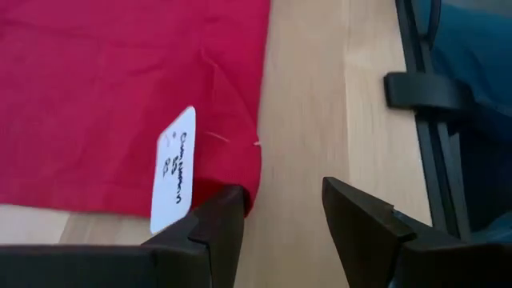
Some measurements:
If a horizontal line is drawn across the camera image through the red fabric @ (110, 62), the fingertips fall below it.
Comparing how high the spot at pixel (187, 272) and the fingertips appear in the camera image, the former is lower.
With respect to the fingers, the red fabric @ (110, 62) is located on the left.
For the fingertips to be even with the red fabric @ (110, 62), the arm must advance 0.08 meters.
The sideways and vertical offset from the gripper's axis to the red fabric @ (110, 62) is 0.11 meters left and 0.05 meters up.
